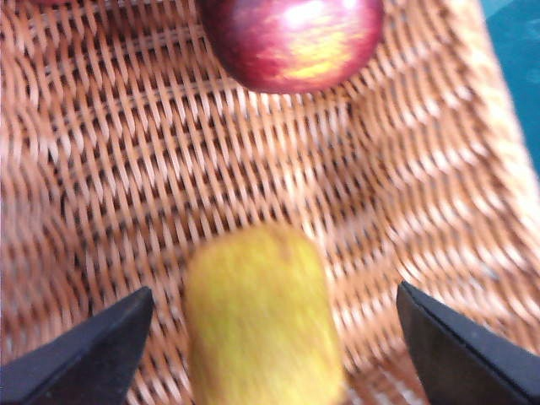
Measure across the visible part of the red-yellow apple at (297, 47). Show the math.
Physical size ≈ 5.9 cm
Endpoints: (212, 47), (375, 47)
Apparent size = 375 - 212 = 163 px
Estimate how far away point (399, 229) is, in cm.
17.1
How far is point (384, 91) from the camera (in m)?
0.162
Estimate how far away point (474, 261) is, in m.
0.147
